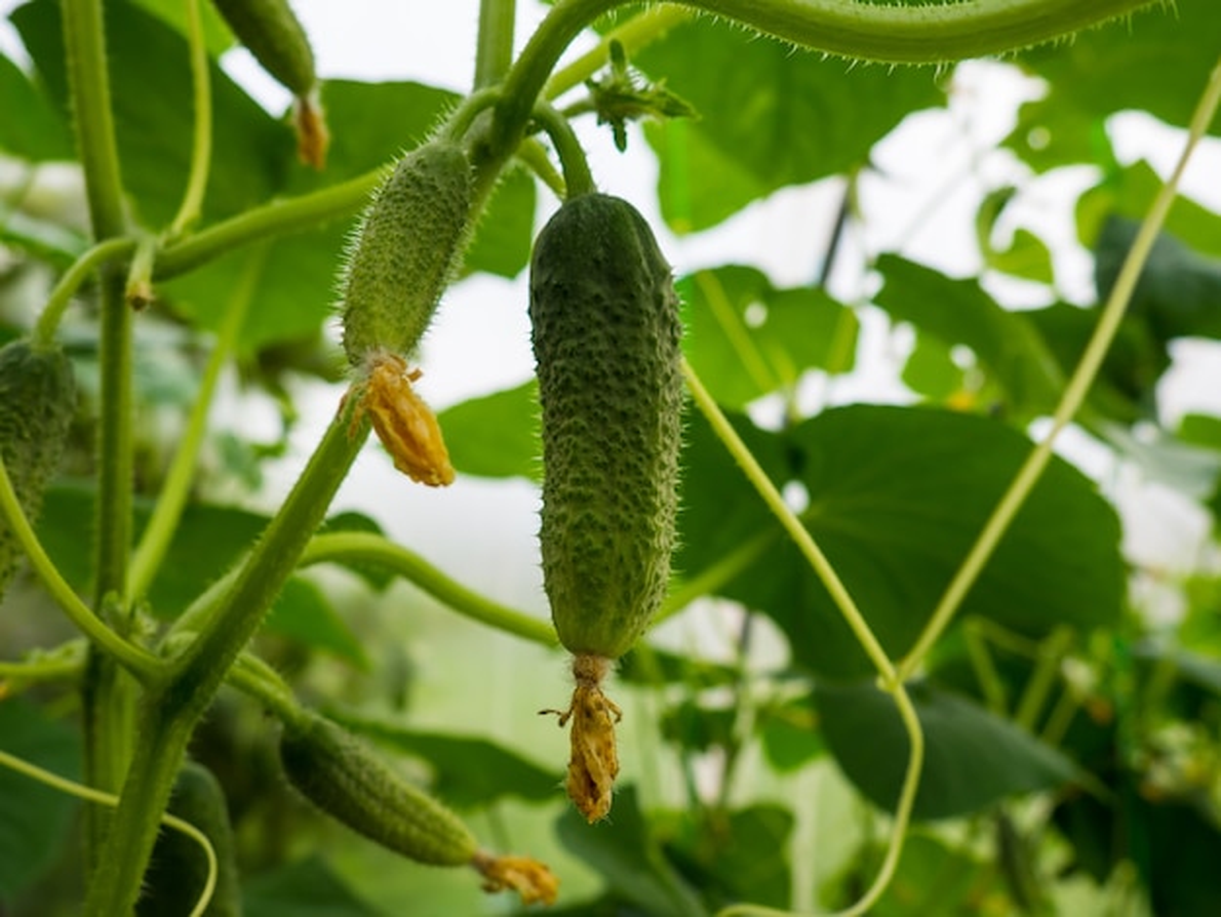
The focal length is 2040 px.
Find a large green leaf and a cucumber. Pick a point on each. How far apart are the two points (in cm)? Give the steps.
Large green leaf: at (900, 527), depth ~ 63.1 cm
Cucumber: at (601, 451), depth ~ 34.9 cm
Offset across the image ~ 9.4 cm
Depth offset = 63.1 - 34.9 = 28.2 cm
Distance = sqrt(offset across the image**2 + depth offset**2) = sqrt(9.4**2 + 28.2**2) = 29.7 cm
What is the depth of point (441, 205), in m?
0.354
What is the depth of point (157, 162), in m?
0.616
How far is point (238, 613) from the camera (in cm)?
38.8
